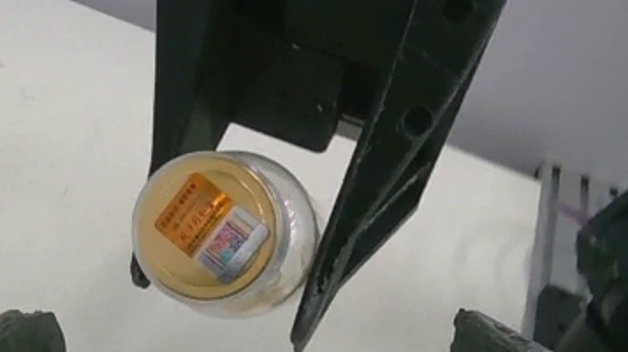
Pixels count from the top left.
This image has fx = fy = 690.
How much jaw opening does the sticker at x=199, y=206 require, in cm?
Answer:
Approx. 1.8 centimeters.
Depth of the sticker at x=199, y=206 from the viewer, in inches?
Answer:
Approx. 6.9 inches.
